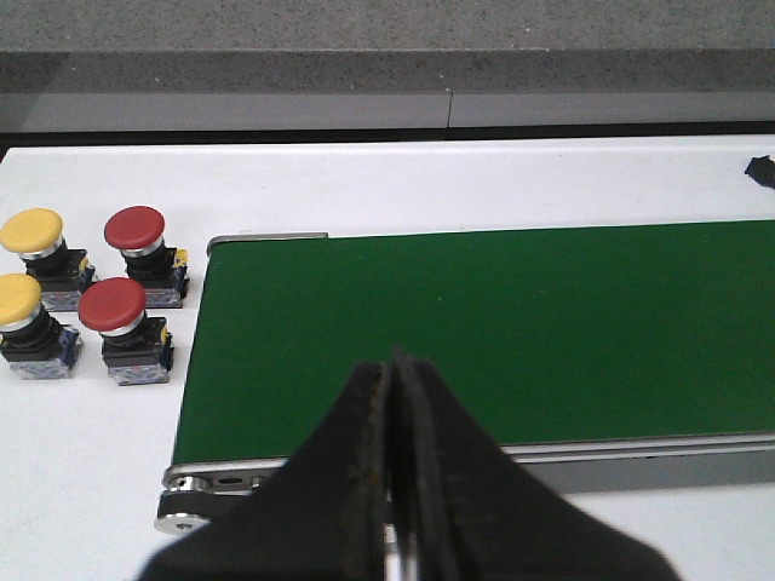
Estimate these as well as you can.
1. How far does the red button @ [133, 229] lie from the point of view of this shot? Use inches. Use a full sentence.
The depth of the red button @ [133, 229] is 15.4 inches.
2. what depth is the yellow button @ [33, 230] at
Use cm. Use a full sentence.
The yellow button @ [33, 230] lies at roughly 38.9 centimetres from the camera.
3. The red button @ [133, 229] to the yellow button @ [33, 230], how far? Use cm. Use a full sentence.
distance from the red button @ [133, 229] to the yellow button @ [33, 230] is roughly 6.4 centimetres
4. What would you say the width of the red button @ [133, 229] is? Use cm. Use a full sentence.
From the image, the width of the red button @ [133, 229] is estimated at 3.7 centimetres.
